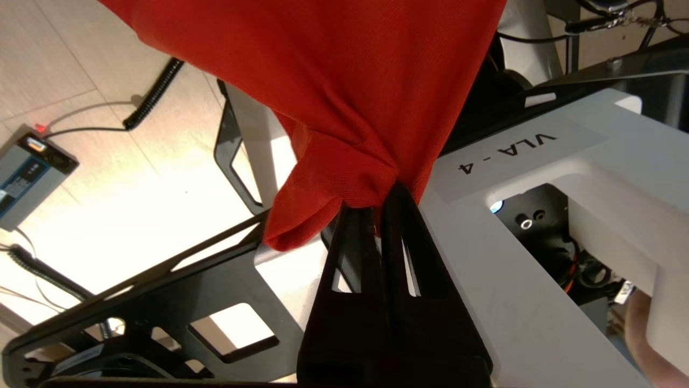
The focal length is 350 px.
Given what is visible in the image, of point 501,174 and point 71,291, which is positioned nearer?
point 501,174

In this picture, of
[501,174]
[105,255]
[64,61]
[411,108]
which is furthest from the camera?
[105,255]

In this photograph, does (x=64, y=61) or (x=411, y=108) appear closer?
(x=411, y=108)

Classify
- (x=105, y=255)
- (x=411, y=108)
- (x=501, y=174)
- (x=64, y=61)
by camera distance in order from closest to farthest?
(x=411, y=108) < (x=501, y=174) < (x=64, y=61) < (x=105, y=255)

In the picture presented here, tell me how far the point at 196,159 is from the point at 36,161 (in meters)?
0.343

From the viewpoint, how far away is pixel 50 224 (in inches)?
36.12

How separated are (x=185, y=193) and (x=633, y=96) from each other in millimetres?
949

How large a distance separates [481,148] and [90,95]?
2.802ft

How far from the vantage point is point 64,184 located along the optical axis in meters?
0.862

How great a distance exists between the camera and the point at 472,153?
0.838 feet

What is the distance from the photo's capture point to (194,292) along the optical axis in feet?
0.873

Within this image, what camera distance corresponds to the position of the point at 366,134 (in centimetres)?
15.9

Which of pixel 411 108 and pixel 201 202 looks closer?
pixel 411 108

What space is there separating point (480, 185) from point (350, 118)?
0.114 metres

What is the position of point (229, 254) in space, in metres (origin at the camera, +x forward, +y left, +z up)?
(0.254, 0.084, -0.039)

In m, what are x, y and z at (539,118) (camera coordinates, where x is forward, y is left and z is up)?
(0.256, -0.143, 0.061)

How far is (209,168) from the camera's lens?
0.919 meters

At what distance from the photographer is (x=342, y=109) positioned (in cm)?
16.1

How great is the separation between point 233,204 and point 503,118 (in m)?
0.859

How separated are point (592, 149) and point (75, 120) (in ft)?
3.163

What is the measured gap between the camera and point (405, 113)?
0.164 meters

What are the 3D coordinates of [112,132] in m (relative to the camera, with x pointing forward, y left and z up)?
(0.815, 0.544, 0.160)

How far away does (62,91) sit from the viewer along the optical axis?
0.748 m
